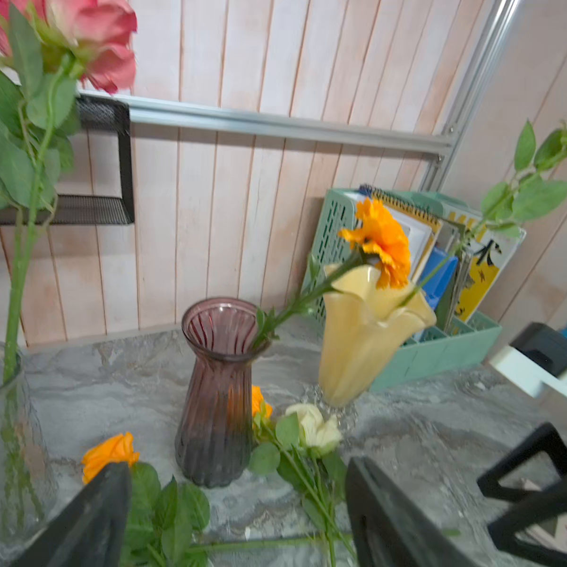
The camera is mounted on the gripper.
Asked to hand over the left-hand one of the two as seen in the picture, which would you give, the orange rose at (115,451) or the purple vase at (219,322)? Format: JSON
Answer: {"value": "the orange rose"}
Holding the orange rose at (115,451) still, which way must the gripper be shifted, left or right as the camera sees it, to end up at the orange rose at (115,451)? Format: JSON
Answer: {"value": "left"}
